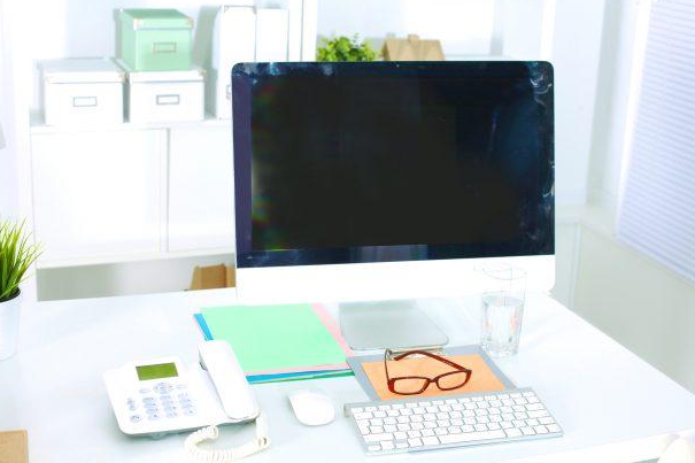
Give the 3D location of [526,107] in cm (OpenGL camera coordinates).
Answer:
(32, 22, -184)

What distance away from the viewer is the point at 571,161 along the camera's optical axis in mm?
3675

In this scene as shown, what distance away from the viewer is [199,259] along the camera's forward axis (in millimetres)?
3427

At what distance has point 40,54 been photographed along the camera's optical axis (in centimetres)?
307

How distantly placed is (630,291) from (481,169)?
1.66 m

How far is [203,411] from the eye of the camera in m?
1.53

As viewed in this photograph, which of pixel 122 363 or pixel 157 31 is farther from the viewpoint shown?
pixel 157 31

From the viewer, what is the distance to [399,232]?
1813mm

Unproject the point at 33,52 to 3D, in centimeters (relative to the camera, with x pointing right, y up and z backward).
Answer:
(-93, 53, -305)

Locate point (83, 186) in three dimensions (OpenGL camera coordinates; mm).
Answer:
(-750, 127, -2921)

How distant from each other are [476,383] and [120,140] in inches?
61.6

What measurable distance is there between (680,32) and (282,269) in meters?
1.79

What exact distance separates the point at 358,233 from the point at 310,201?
0.10m

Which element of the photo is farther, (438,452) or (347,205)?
(347,205)

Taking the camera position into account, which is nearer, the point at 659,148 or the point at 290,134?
the point at 290,134

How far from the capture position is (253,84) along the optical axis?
1.71m

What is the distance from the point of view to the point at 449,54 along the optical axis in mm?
3486

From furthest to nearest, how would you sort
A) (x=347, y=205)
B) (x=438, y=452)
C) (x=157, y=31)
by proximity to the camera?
1. (x=157, y=31)
2. (x=347, y=205)
3. (x=438, y=452)

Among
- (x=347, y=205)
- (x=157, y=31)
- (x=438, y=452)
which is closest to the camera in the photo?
(x=438, y=452)

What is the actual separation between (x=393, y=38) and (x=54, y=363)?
1899 mm

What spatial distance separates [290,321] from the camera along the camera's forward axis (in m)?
1.94

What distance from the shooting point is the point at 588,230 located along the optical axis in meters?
3.51

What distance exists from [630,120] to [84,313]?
1.99 meters
